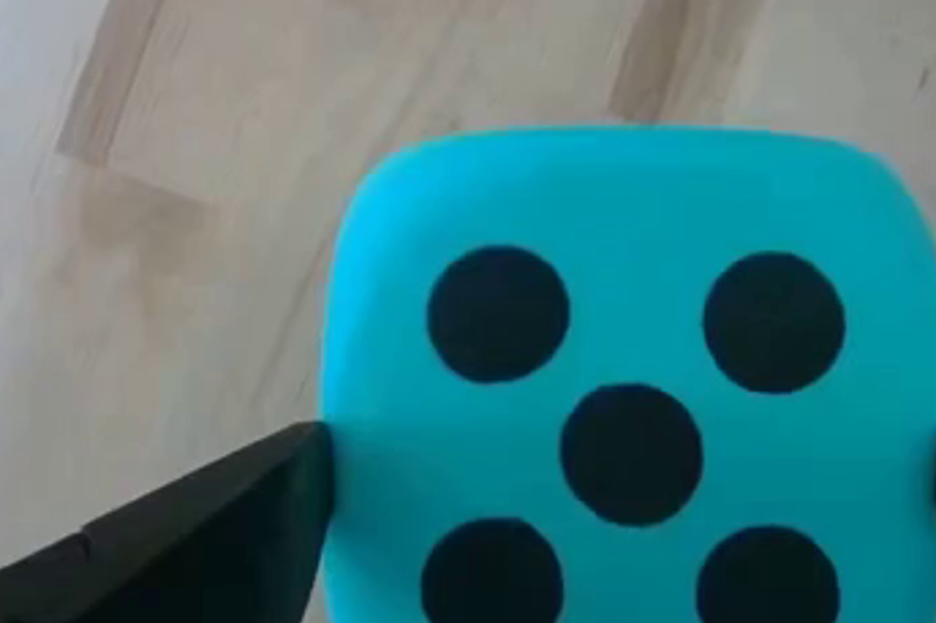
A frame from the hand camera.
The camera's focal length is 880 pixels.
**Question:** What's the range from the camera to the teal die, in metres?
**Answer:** 0.104

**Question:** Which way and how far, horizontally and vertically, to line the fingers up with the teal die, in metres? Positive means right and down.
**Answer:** -0.001, -0.004

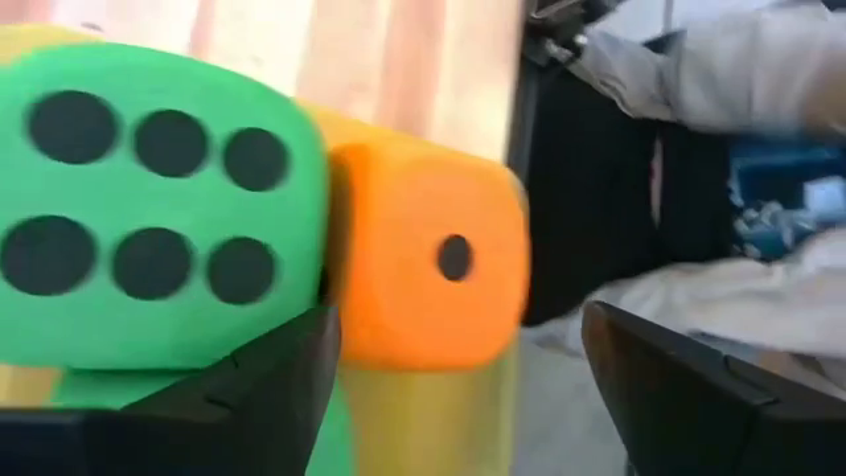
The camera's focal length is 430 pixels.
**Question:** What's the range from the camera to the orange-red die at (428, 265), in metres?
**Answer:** 0.143

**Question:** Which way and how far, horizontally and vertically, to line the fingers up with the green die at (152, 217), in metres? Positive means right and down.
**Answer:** -0.073, -0.027

